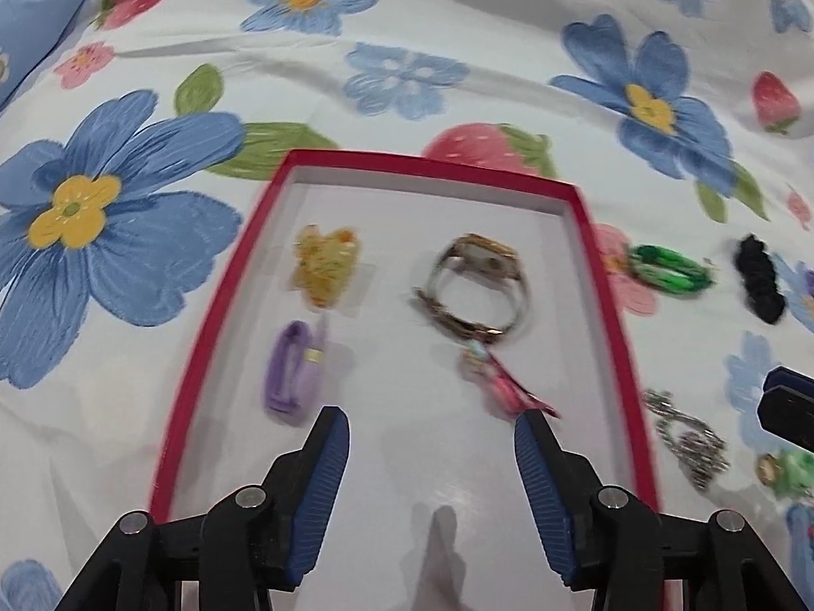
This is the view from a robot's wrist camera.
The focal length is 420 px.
Q1. Suppose the frame gets spun around a half turn. Would the pink clip at (506,380) then be to the right or left of the yellow clip at (324,264)?
A1. left

Q2. If the frame stays fixed, which way must the picture move to put the red-rimmed white tray at (605,304) in the centre, right or left?
A2. left

